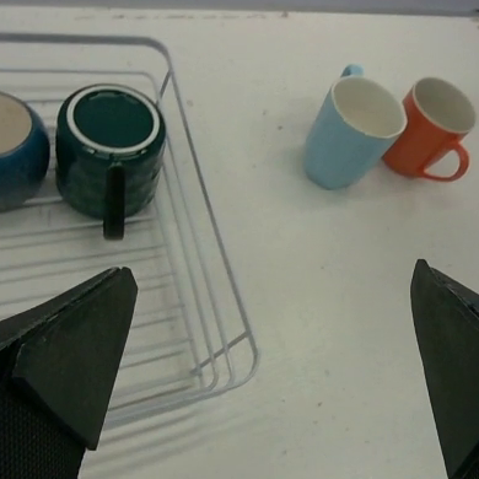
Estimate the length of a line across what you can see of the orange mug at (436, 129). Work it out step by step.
Physical size ≈ 11.1 cm
Opposite edges: (420, 176), (452, 85)
Size in the image = √((452 - 420)² + (176 - 85)²) = 96 px
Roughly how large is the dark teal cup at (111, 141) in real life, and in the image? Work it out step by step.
Physical size ≈ 12.4 cm
Opposite edges: (111, 85), (111, 238)
Size in the image = 238 - 85 = 153 px
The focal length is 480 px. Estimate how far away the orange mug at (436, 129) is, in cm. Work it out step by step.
Distance from the camera = focal length × physical size / size in the image = 480 × 11.1 / 96 = 55.5 cm
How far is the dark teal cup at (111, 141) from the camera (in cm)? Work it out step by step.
Distance from the camera = focal length × physical size / size in the image = 480 × 12.4 / 153 = 38.9 cm
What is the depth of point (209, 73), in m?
0.577
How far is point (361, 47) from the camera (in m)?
0.705
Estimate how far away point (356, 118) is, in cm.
51.1
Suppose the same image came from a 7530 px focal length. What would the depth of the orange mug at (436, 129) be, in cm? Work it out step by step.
Distance from the camera = focal length × physical size / size in the image = 7530 × 11.1 / 96 = 870.7 cm
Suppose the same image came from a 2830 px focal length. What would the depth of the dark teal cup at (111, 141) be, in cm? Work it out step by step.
Distance from the camera = focal length × physical size / size in the image = 2830 × 12.4 / 153 = 229.4 cm
